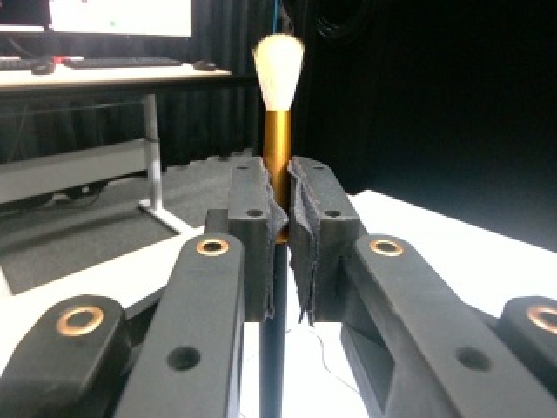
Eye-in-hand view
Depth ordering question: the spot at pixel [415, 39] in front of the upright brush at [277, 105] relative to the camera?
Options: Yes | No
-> No
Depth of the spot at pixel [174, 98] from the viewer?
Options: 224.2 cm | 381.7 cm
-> 224.2 cm
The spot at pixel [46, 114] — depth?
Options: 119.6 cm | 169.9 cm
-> 169.9 cm
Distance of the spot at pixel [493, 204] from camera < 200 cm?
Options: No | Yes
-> Yes
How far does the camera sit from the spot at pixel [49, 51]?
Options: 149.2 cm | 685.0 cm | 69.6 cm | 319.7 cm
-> 149.2 cm
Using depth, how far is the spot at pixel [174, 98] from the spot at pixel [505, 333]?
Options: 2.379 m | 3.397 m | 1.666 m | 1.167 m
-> 2.379 m
